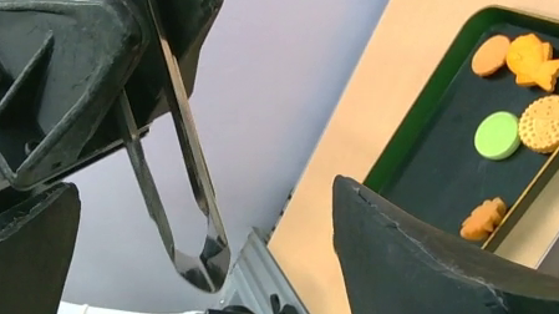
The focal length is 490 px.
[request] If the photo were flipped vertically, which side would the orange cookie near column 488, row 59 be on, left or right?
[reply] right
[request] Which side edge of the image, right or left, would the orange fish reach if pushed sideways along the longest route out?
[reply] left
